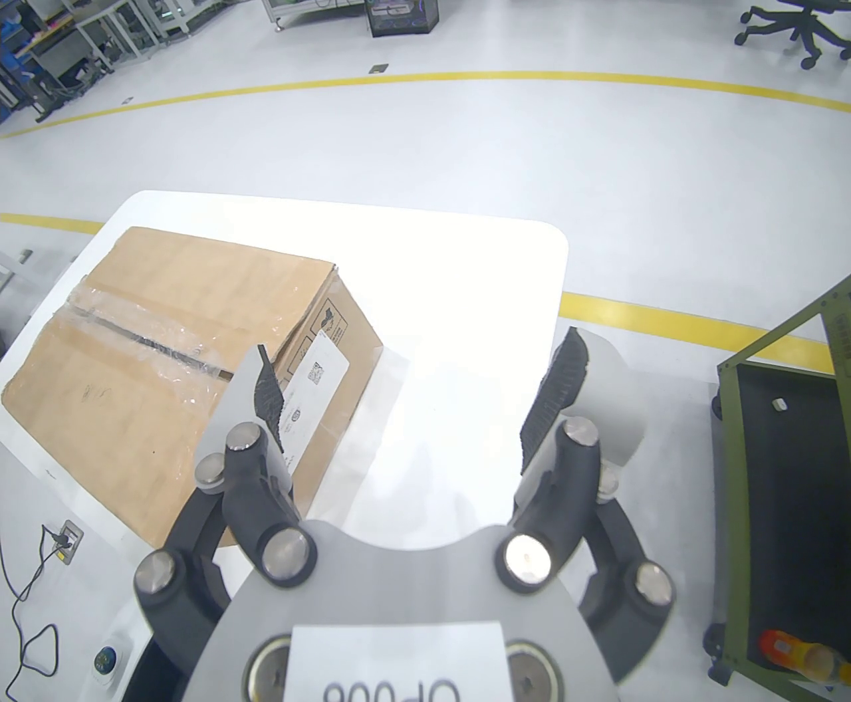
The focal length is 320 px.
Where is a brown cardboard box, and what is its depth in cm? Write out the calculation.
Pixel: (120, 386)
Edges: (103, 504), (308, 258)
Span in the image = sqrt((308 - 103)^2 + (504 - 258)^2) = 320 px
Actual span: about 25.1 cm
Depth = focal length * actual span / span in the image = 320 * 25.1 / 320 = 25.1 cm
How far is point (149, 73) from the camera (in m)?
2.946
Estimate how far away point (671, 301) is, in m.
1.025
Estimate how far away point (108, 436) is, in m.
0.249
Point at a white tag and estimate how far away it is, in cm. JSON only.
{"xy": [439, 661], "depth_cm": 4.4}
